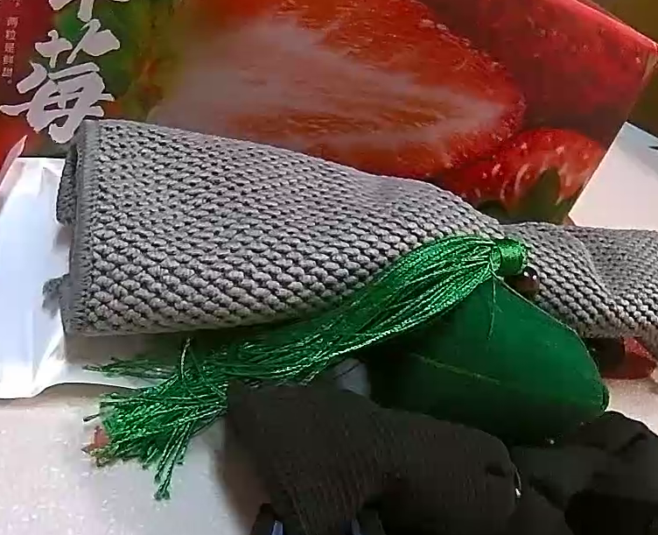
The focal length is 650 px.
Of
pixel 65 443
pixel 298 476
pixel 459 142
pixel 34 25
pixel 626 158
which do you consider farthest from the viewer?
pixel 626 158

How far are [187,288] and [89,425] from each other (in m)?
0.05

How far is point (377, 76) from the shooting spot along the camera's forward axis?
244 millimetres

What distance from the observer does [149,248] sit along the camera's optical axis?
163 millimetres

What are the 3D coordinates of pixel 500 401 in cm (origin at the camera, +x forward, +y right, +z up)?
(17.2, 4.7, -3.5)

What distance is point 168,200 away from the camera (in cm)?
17.4

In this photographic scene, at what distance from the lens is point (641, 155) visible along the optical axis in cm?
56.7

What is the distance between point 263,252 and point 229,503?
6.6 centimetres

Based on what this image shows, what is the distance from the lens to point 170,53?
219mm

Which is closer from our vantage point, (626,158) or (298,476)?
(298,476)

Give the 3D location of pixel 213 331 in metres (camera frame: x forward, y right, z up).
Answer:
(0.182, -0.032, -0.018)

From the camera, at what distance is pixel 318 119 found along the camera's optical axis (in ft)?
0.82

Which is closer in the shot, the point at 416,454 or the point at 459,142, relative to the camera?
the point at 416,454

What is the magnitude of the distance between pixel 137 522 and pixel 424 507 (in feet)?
0.23

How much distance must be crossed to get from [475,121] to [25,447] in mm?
210

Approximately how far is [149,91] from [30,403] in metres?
0.12

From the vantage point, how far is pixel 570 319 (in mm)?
204

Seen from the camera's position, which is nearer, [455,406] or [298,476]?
[298,476]

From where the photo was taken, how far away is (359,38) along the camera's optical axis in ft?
0.76

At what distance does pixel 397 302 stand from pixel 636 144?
517mm

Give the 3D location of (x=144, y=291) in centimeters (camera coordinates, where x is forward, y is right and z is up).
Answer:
(16.0, -4.6, -0.5)

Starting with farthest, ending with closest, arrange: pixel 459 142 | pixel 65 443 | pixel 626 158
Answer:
pixel 626 158
pixel 459 142
pixel 65 443

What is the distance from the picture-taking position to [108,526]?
5.69 inches
